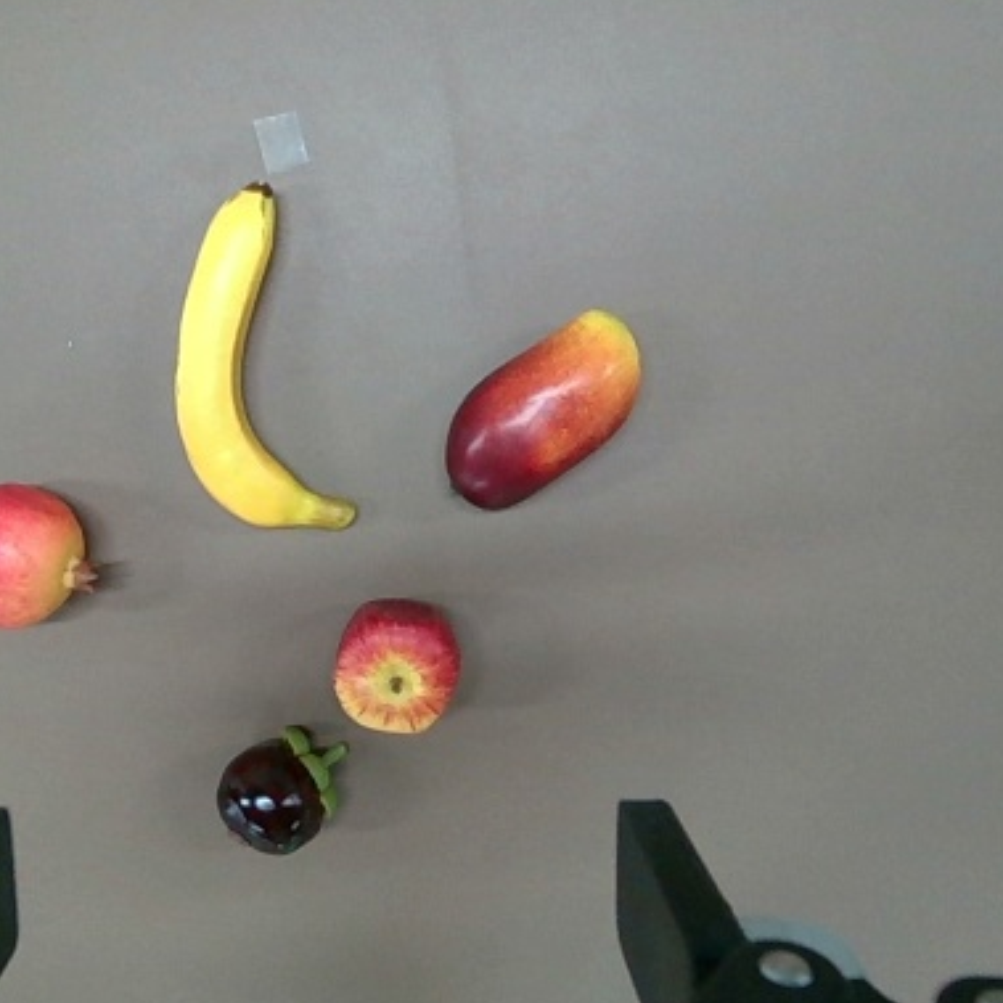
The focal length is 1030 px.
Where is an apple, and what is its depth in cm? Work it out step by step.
Position in the image: (398, 654)
Edge pixels: (396, 599), (396, 731)
Apparent size = 731 - 599 = 132 px
Physical size ~ 6.8 cm
Distance from the camera = focal length * physical size / apparent size = 1030 * 6.8 / 132 = 53.1 cm
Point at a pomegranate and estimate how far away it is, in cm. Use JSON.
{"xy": [11, 562], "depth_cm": 52.9}
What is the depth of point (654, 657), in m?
0.58
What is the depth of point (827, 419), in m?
0.56
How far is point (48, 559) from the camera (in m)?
0.54
